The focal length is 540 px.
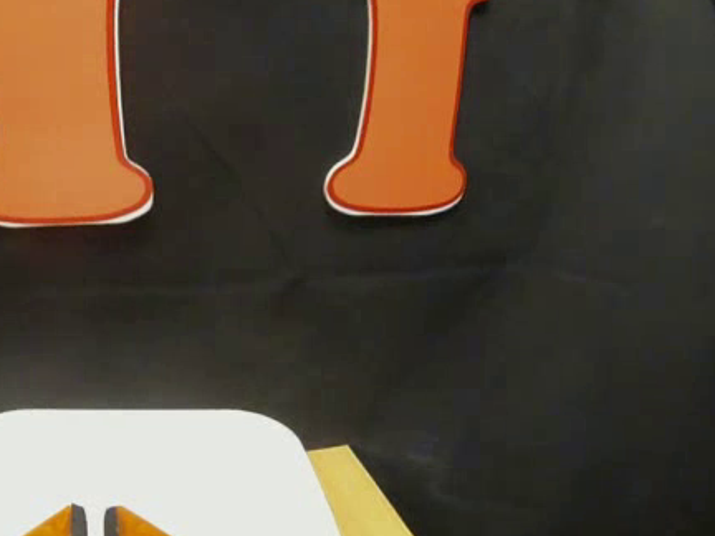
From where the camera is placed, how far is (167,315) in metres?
0.448

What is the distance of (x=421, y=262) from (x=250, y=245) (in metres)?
0.179

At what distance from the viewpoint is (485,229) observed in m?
0.557

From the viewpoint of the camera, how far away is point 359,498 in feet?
1.932

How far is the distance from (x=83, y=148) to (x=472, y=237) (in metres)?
0.388

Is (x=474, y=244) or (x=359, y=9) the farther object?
(x=474, y=244)

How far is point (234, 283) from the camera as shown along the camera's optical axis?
46.4 cm

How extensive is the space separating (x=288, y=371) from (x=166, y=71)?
346mm

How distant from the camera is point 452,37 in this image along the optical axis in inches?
17.78

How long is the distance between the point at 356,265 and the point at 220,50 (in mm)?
247

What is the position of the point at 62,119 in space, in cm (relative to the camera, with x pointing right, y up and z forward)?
(-20.8, 13.0, 33.4)

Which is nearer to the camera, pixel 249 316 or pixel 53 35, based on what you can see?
pixel 53 35

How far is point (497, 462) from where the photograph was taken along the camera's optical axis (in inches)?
24.34

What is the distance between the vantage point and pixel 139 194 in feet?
1.269

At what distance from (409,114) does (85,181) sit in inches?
11.33

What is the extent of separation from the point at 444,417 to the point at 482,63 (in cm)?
45.0

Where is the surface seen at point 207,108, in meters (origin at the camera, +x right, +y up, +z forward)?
(-0.107, 0.141, 0.385)

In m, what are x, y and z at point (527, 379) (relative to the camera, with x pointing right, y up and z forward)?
(0.226, -0.144, 0.632)

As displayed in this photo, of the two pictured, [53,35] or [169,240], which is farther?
[169,240]

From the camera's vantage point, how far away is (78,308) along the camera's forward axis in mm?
408

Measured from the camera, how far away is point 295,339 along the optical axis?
1.712 feet
